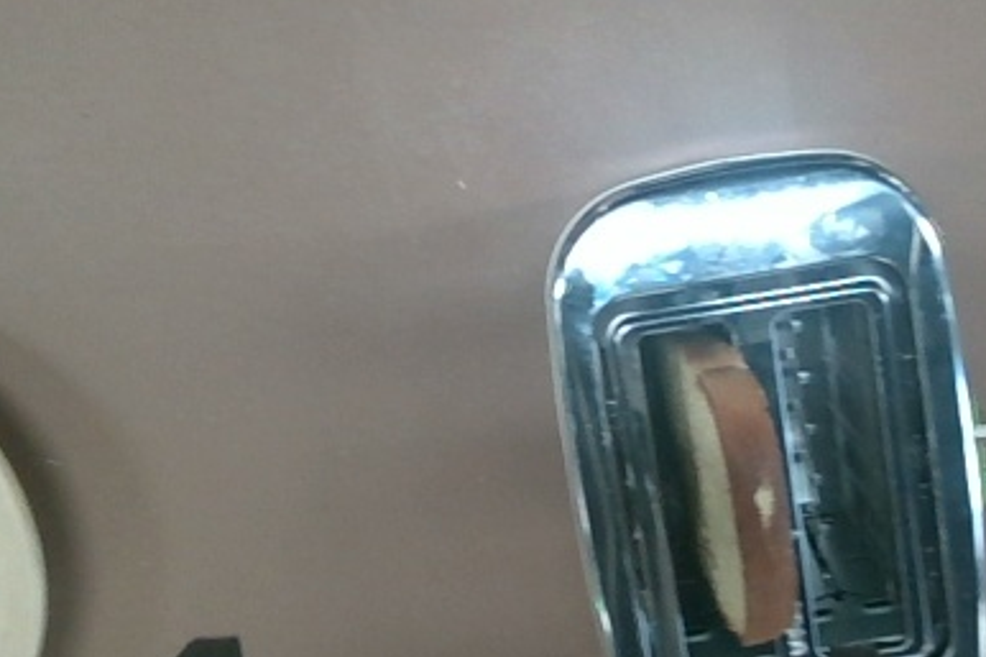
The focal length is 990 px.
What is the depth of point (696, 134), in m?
0.546
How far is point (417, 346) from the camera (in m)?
0.564
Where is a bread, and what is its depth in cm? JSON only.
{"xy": [716, 394], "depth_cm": 34.0}
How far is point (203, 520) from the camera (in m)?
0.581
